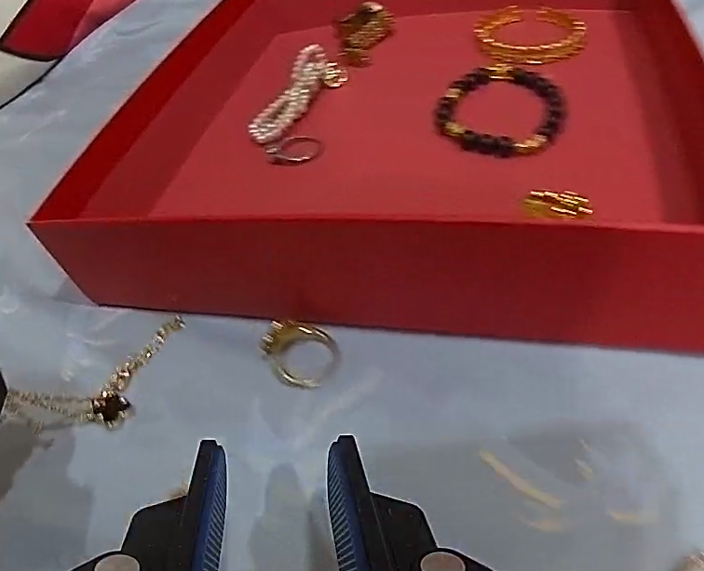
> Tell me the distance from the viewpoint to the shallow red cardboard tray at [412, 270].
~0.158 metres
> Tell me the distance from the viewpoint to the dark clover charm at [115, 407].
~0.191 metres
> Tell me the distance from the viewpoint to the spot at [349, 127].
~0.266 metres
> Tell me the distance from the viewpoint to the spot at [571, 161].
~0.216 metres
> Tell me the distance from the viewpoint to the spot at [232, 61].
~0.320 metres
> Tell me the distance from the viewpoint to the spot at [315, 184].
~0.244 metres
